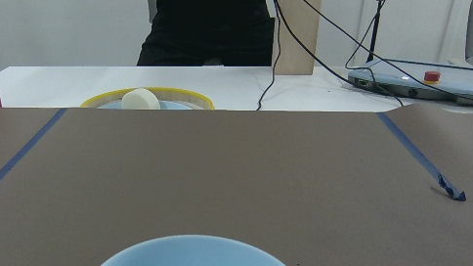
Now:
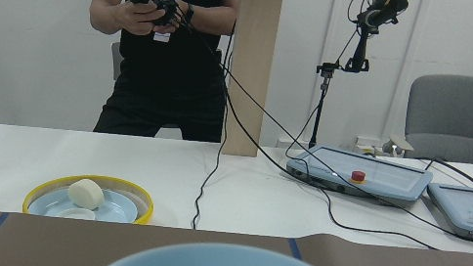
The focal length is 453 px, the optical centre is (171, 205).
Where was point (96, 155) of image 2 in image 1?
[142, 84]
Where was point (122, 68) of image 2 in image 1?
[159, 5]
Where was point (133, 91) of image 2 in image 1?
[173, 26]
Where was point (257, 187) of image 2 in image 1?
[319, 98]
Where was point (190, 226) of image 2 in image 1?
hidden
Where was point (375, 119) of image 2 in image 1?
[429, 51]
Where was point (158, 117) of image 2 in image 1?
[201, 51]
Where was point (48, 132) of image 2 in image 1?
[90, 69]
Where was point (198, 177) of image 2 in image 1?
[254, 94]
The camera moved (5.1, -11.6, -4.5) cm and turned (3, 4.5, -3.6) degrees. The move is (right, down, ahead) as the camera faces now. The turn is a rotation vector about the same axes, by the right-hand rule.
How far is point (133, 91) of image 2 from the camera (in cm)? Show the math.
Same point in image 1: (173, 26)
Lens distortion: small
With the camera's turn undone = (173, 26) rotated by (-3, -4.5, 3.6) degrees = (148, 52)
Parallax in y = 52 − 91 = -39 px
Pixels from centre = 52 − 205 = -153 px
Depth = (focal length × move down − pixels from centre × move ahead) ÷ parallax = (453 × (-11.6) − (-153) × (-4.5)) ÷ (-39) = (-5254.8 − 688.5) ÷ (-39) = -5943.3 ÷ (-39) = 152.4 cm
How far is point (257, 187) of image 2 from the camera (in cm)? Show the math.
Same point in image 1: (319, 98)
Lens distortion: small
With the camera's turn undone = (319, 98) rotated by (-3, -4.5, 3.6) degrees = (285, 133)
Parallax in y = 133 − 187 = -54 px
Pixels from centre = 133 − 205 = -72 px
Depth = (focal length × move down − pixels from centre × move ahead) ÷ parallax = (453 × (-11.6) − (-72) × (-4.5)) ÷ (-54) = (-5254.8 − 324) ÷ (-54) = -5578.8 ÷ (-54) = 103.3 cm
